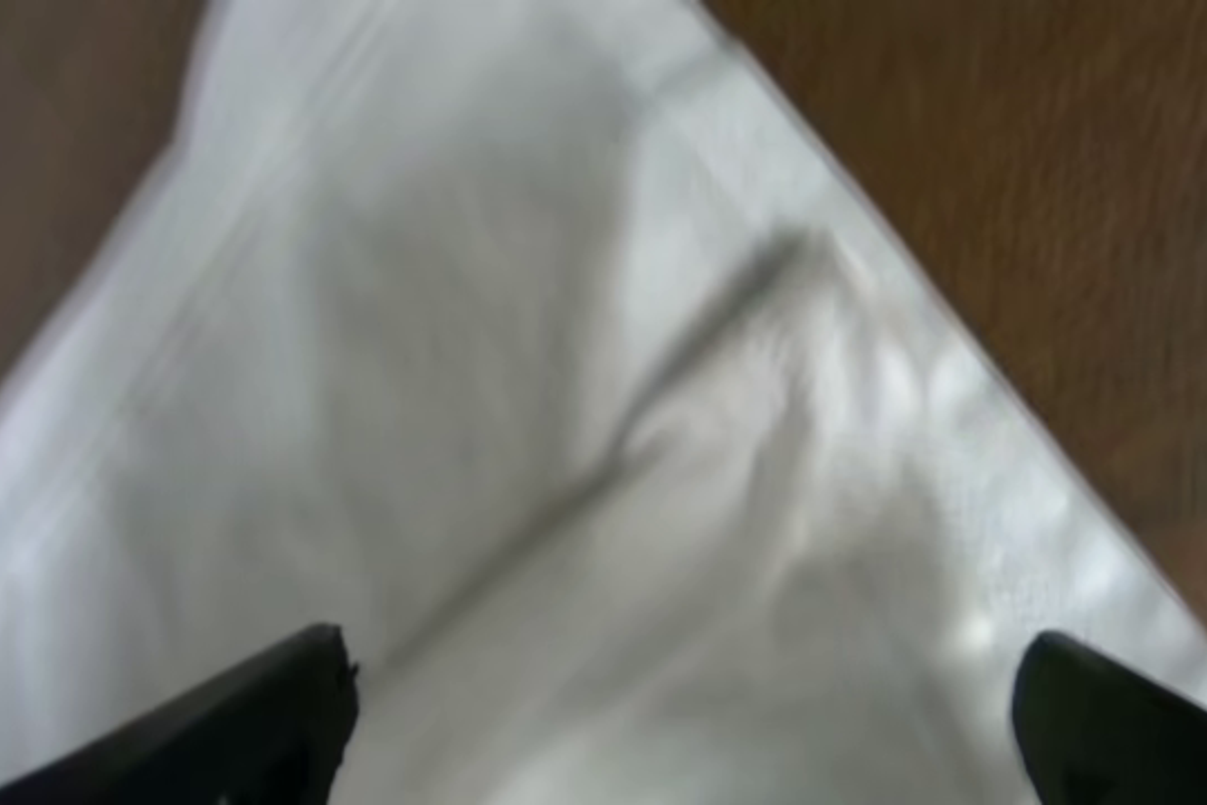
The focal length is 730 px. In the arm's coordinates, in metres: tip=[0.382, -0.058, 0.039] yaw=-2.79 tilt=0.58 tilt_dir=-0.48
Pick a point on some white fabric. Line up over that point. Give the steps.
White fabric: pixel (508, 387)
Where the gripper would land: (789, 576)
Gap right in the picture ≈ -0.069 m
Gap up in the picture ≈ 0.037 m
Picture right, in the arm's axes = (cos(yaw), sin(yaw)) = (cos(-2.79), sin(-2.79)) = (-0.939, -0.344)
Picture up, in the arm's axes = (-sin(yaw), cos(yaw)) = (0.344, -0.939)
Move = gap right * picture right + gap up * picture up = -0.069 * (-0.939, -0.344) + 0.037 * (0.344, -0.939) = (0.078, -0.011) m
Goal = tip + move = (0.382, -0.058) + (0.078, -0.011) = (0.460, -0.069) m
Distance to move = sqrt(0.078^2 + (-0.011)^2) = 0.079 m
Lined up to begin with (within 0.02 m)? 0.079 >= 0.02, so no
